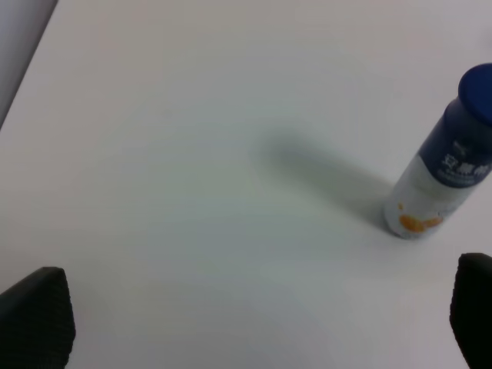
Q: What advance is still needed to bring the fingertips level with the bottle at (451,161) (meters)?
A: 0.187
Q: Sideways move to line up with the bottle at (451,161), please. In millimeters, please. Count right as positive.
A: 130
